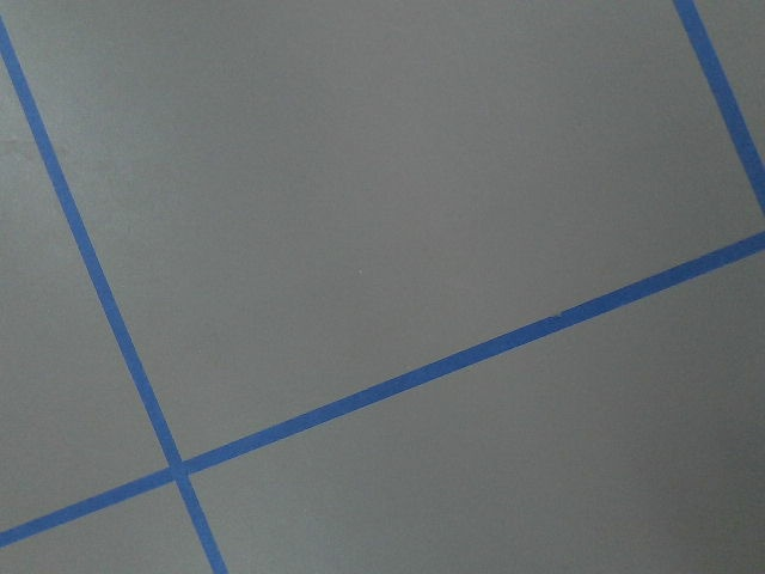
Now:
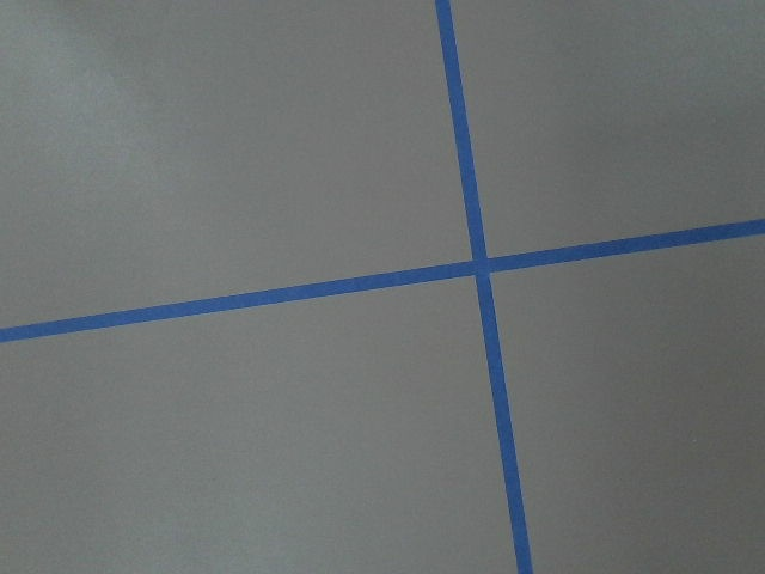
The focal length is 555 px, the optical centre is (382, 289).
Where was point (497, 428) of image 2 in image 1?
out of view
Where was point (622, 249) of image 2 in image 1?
[309, 420]
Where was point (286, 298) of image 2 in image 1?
[21, 534]
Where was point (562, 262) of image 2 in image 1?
[256, 446]
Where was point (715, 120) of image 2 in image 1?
[363, 269]
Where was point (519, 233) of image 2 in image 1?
[209, 427]
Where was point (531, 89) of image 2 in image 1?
[180, 282]
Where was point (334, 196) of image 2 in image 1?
[33, 429]
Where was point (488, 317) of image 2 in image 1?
[203, 515]
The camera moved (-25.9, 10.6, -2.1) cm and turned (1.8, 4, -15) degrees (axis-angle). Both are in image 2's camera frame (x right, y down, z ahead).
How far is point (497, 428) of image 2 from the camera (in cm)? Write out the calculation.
Match in image 1: out of view, so can't triangulate
Estimated depth ≈ 38.6 cm
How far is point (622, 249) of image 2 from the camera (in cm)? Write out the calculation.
Match in image 1: (309, 420)
Lens distortion: small
Without the rotation = (309, 420) rotated by (-1.8, -4, 15) degrees = (234, 411)
Shift in x = 234 - 622 = -388 px
Pixels from centre = 234 - 382 = -148 px
Depth = (focal length × move right - pixels from centre × move ahead) / shift = (555 × (-25.9) - (-148) × (-2.1)) / (-388) = (-14374.5 - 310.8) / (-388) = -14685.3 / (-388) = 37.8 cm
